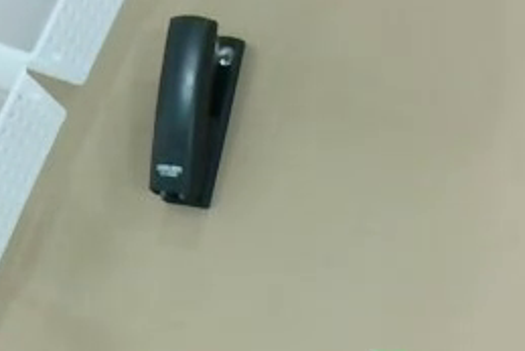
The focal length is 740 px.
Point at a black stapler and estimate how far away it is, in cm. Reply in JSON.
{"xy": [201, 61], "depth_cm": 44.8}
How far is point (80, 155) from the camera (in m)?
0.530
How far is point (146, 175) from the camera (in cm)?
50.1
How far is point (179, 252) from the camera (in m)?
0.475
